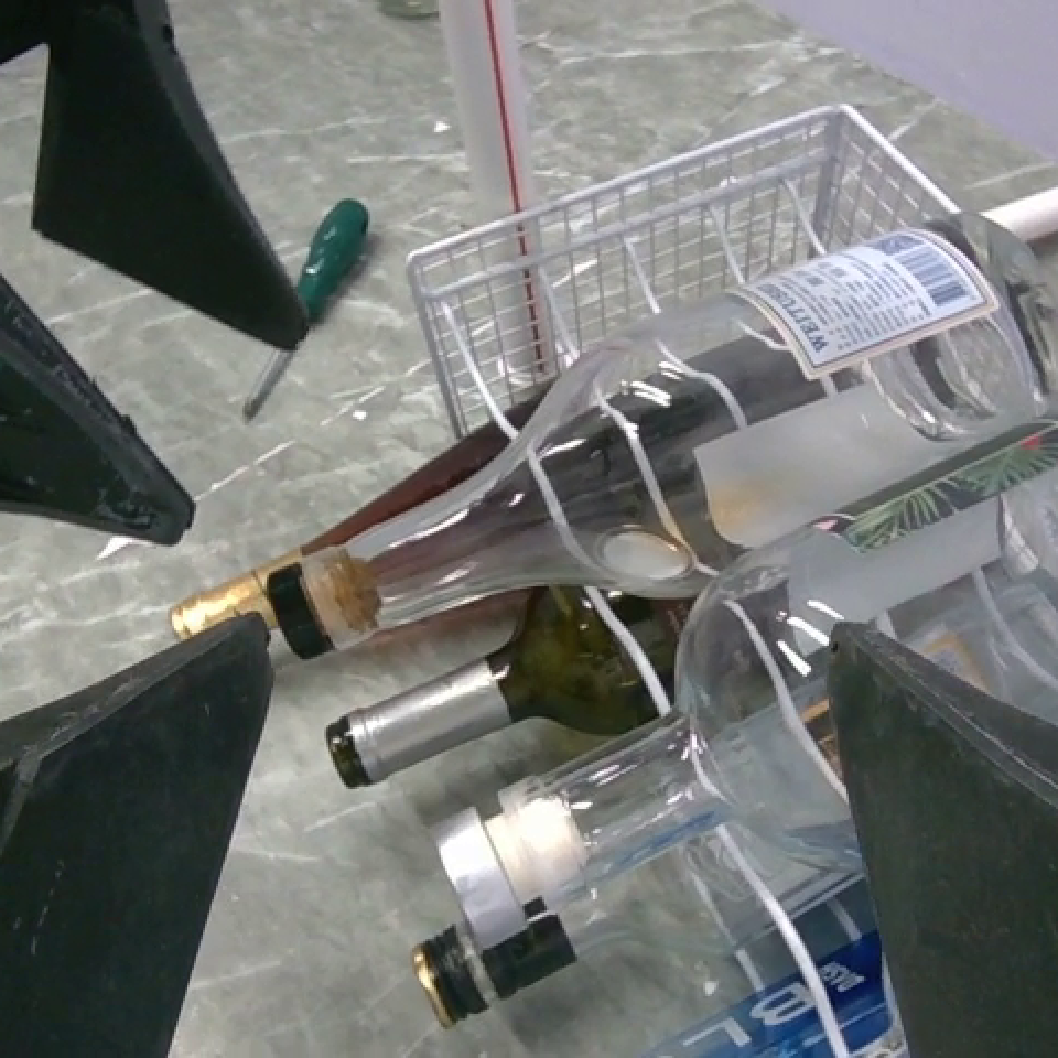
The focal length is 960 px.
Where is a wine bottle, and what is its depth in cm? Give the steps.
Pixel: (882, 353)
Edge pixels: (296, 653), (1035, 263)
Size in pixels = √((1035 − 296)² + (653 − 263)²) = 836 px
Physical size ≈ 25.5 cm
Distance = focal length × physical size ÷ size in pixels = 960 × 25.5 ÷ 836 = 29.3 cm
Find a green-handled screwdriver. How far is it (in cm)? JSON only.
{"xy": [338, 243], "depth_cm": 57.2}
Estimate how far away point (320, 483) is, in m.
0.501
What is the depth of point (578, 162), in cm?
63.4
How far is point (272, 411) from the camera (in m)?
0.532
